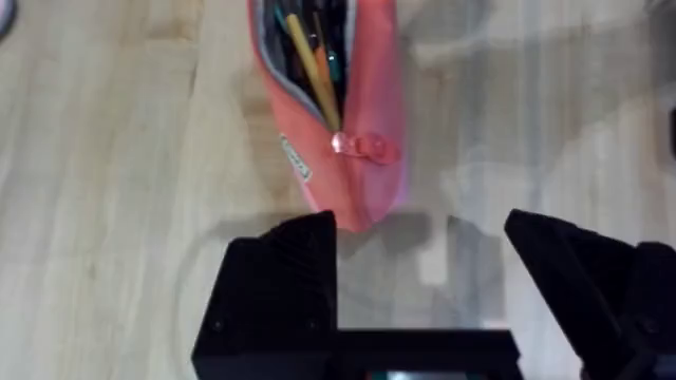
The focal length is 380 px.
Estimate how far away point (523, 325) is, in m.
0.30
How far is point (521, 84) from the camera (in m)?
0.33
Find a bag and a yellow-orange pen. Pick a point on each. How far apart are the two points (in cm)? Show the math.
Bag: at (359, 117), depth ≈ 23.0 cm
Yellow-orange pen: at (314, 65), depth ≈ 28.1 cm
Offset in the image plane ≈ 5.7 cm
Depth offset = 28.1 − 23.0 = 5.1 cm
Distance = √(offset in the image plane² + depth offset²) = √(5.7² + 5.1²) = 7.6 cm
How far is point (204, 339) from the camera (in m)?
0.12
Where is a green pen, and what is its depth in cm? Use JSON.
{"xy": [335, 63], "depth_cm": 29.4}
